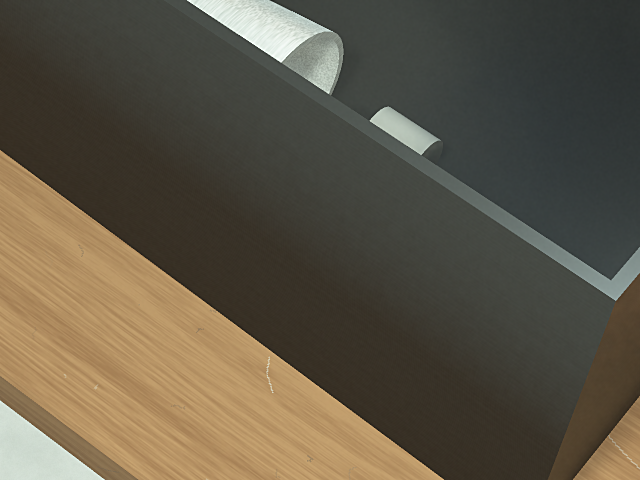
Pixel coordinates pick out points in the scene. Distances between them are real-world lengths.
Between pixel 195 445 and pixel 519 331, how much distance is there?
0.165 metres

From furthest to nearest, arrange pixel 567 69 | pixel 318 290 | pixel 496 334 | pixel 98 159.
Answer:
pixel 567 69 → pixel 98 159 → pixel 318 290 → pixel 496 334

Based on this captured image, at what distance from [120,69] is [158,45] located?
3.4 centimetres

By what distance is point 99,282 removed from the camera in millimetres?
632

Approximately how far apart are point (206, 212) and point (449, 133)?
150 millimetres

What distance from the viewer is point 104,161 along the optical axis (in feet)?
1.981

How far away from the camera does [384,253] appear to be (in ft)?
1.658

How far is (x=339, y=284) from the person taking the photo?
1.774ft

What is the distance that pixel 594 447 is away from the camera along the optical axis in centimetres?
58.9

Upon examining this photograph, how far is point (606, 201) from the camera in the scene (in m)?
0.662

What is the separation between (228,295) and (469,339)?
0.135 metres

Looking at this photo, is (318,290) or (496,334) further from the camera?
(318,290)

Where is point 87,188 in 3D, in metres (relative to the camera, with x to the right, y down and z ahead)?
(-0.095, -0.021, 0.632)

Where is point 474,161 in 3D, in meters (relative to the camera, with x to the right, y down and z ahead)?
(0.067, -0.034, 0.671)

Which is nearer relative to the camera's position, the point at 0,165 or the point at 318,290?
the point at 318,290

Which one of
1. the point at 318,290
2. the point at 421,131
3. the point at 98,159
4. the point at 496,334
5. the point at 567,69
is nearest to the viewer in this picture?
the point at 496,334

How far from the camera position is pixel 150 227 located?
61.6 centimetres

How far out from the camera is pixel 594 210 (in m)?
0.659

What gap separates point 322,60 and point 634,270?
0.829ft

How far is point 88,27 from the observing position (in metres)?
0.539

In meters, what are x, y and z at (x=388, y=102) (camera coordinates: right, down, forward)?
(0.031, -0.061, 0.688)

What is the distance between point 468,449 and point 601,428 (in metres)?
0.053

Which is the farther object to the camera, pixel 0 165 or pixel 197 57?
pixel 0 165
